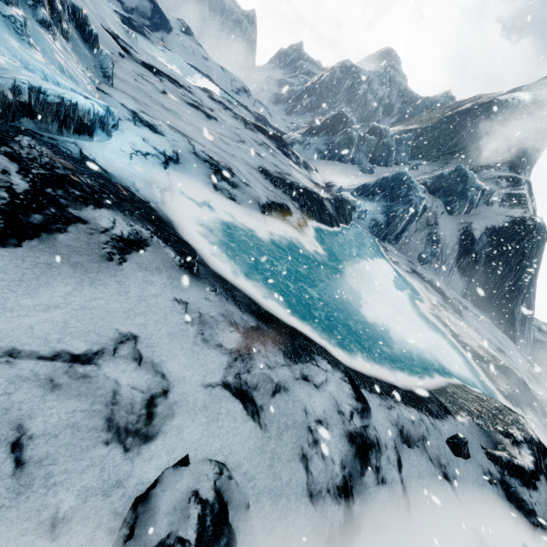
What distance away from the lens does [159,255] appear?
4.29m

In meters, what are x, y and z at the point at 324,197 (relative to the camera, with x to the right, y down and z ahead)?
(3.42, -5.09, 18.41)

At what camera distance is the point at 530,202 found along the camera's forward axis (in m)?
34.3

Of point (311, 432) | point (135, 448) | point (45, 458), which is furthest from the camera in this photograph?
point (311, 432)

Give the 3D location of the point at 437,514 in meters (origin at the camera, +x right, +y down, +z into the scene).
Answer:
(2.66, 3.92, 4.45)

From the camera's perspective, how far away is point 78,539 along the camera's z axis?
6.63ft

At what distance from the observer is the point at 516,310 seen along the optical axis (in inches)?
1100

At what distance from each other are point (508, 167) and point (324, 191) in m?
33.7

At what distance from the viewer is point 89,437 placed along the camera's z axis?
2.34m

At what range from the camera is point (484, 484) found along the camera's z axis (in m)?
5.67

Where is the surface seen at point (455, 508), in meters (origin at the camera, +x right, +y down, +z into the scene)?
(3.20, 4.12, 4.80)

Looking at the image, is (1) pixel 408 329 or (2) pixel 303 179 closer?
(1) pixel 408 329

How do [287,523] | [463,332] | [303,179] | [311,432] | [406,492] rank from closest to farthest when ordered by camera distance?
[287,523] < [311,432] < [406,492] < [463,332] < [303,179]

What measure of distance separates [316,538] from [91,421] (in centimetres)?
274

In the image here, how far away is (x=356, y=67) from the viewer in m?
73.1

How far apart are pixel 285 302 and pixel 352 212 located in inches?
726

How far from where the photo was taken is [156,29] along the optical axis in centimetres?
4181

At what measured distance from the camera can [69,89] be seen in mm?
6270

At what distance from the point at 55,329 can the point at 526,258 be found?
38.4 metres

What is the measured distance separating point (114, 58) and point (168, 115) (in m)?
4.48

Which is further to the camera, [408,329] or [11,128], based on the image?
[408,329]

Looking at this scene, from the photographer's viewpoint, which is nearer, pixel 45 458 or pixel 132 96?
pixel 45 458

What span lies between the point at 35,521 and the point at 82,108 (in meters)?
6.89
